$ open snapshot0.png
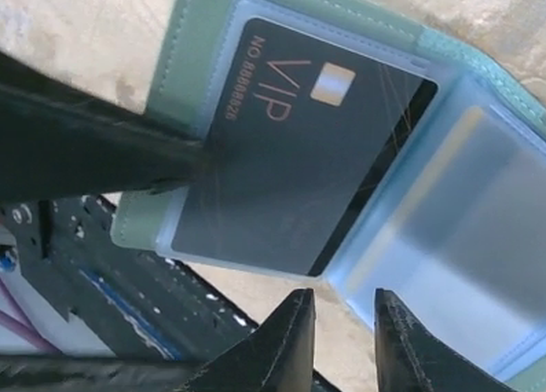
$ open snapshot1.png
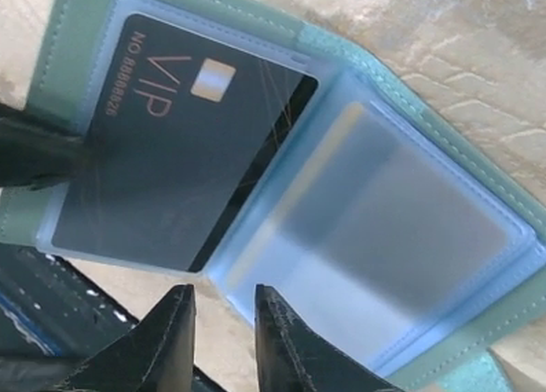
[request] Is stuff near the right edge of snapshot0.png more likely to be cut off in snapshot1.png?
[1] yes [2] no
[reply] [2]
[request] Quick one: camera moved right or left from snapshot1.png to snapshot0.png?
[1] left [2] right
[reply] [1]
